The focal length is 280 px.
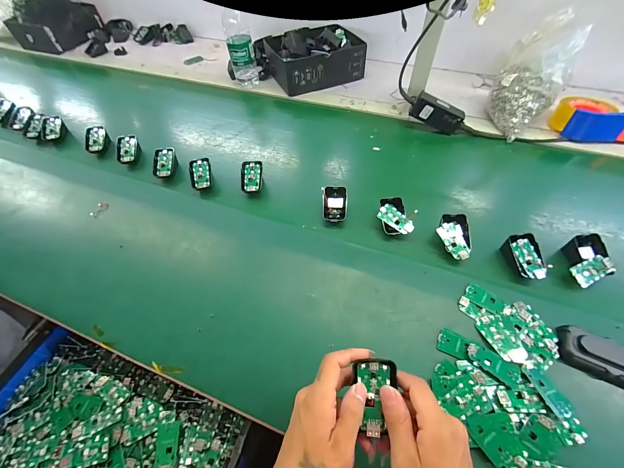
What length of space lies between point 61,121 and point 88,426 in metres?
0.725

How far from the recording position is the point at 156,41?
1048mm

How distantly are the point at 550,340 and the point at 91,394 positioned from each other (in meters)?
0.721

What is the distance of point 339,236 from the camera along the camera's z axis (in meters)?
0.524

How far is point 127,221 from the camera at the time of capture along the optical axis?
1.811 feet

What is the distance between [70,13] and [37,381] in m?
1.275

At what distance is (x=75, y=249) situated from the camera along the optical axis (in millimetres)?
502

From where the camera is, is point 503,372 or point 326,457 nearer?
point 326,457

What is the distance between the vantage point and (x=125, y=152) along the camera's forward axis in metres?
0.641

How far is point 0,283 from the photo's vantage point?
0.482m

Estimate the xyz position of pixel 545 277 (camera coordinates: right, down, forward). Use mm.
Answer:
(368, 68, 439)

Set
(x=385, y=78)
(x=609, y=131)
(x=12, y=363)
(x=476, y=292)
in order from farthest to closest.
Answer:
(x=385, y=78)
(x=609, y=131)
(x=12, y=363)
(x=476, y=292)

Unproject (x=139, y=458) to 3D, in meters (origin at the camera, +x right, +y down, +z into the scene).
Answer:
(-0.258, 0.336, 0.415)

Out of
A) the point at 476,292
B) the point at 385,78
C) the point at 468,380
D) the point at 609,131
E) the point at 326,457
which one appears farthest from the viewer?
the point at 385,78

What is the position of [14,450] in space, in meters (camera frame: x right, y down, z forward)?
(-0.465, 0.339, 0.435)

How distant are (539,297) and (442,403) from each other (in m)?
0.237

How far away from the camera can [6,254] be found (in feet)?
1.705

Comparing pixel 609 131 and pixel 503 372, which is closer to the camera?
pixel 503 372

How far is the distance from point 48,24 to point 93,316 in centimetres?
122.4

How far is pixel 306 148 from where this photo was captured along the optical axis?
655mm

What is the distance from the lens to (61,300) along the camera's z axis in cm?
45.6

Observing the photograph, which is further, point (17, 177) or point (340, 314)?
point (17, 177)

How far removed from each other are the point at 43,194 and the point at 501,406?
0.918 meters
